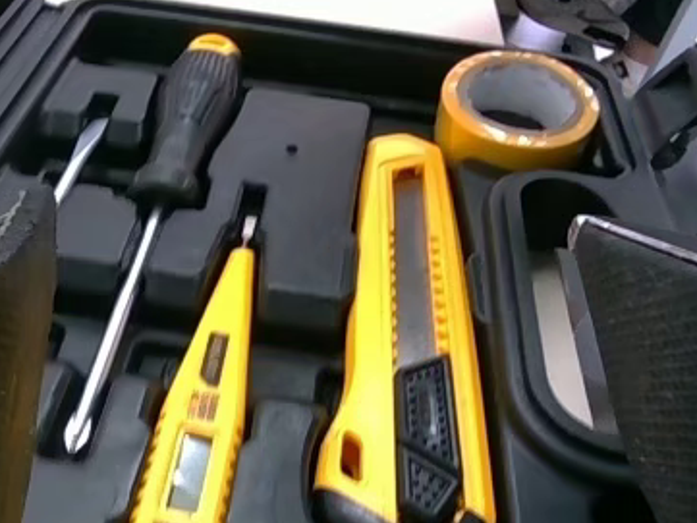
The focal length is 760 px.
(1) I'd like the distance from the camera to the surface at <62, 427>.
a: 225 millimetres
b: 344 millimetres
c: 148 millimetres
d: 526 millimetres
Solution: c
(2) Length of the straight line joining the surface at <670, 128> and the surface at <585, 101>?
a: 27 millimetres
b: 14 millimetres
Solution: a
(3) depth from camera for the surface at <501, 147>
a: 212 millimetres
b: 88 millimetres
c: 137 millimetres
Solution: a
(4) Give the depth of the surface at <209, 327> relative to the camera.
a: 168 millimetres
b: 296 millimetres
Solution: a
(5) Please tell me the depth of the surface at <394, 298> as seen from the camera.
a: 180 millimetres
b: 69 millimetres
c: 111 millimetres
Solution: a
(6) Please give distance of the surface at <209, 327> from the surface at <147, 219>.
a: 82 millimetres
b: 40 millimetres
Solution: b
